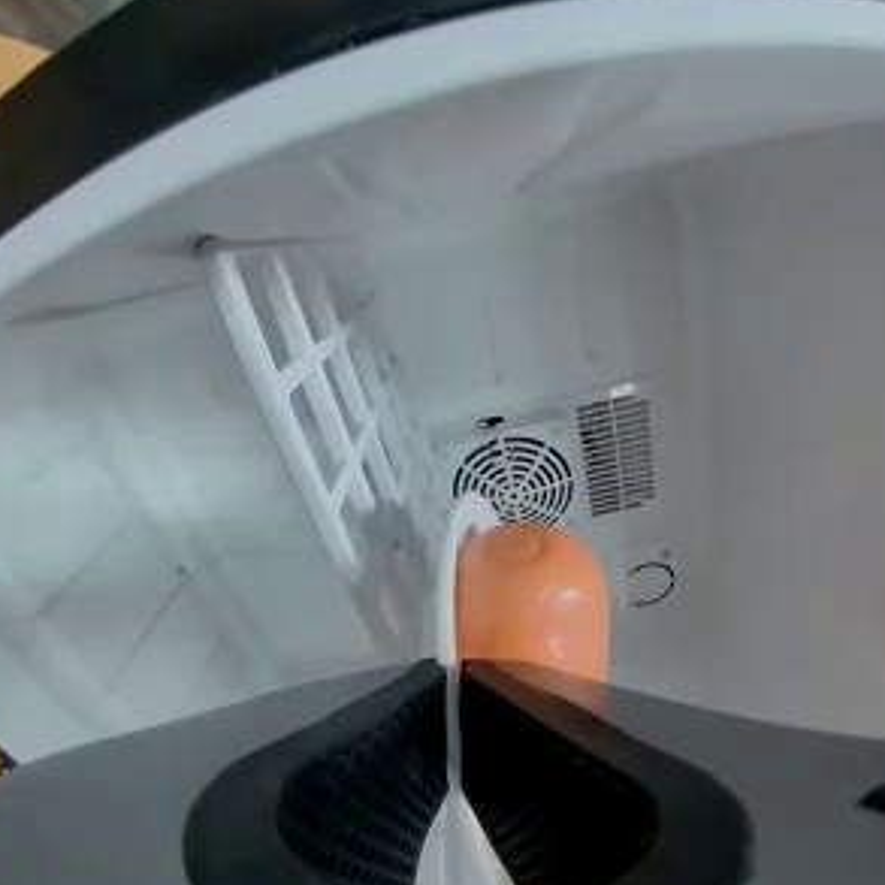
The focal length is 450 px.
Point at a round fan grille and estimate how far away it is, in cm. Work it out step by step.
Position in the image: (524, 475)
Edges: (457, 474), (572, 482)
Size in pixels = √((572 - 457)² + (482 - 474)²) = 115 px
Real size ≈ 7.7 cm
Distance from the camera = focal length · real size / size in pixels = 450 · 7.7 / 115 = 30.1 cm
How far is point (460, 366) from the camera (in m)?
0.273
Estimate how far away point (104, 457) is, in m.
0.256
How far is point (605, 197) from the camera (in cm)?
23.1
